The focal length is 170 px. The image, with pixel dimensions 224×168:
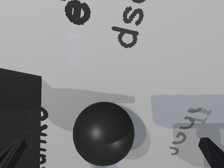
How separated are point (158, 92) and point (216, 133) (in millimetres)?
73

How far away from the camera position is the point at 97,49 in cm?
12.6

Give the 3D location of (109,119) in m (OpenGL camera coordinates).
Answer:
(-0.002, -0.024, -0.112)

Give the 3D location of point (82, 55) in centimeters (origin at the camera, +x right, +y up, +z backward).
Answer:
(-2.3, 2.2, -12.9)

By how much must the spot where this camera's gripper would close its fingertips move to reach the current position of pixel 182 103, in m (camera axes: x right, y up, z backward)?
(0.060, 0.020, -0.040)

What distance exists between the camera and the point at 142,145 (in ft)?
0.551

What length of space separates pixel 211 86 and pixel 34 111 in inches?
6.09

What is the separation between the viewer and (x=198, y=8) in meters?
0.112

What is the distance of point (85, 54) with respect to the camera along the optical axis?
129 millimetres

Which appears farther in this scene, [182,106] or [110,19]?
[182,106]

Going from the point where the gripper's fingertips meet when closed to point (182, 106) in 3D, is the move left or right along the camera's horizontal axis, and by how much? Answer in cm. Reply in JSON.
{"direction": "right", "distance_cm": 6.2}

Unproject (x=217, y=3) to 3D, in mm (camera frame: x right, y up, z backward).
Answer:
(70, 53, -110)

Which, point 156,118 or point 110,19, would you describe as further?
point 156,118

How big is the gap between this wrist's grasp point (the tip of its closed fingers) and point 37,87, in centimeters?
8.1

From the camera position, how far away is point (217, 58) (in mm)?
126

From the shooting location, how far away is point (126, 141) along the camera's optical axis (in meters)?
0.114

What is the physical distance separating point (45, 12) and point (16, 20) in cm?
2.3

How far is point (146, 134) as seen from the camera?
16.2cm

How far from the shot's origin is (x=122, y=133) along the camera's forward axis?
0.112m

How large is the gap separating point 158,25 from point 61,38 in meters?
0.071

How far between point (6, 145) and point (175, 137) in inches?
6.80

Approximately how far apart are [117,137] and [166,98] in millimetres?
59

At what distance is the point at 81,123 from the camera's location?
0.380ft
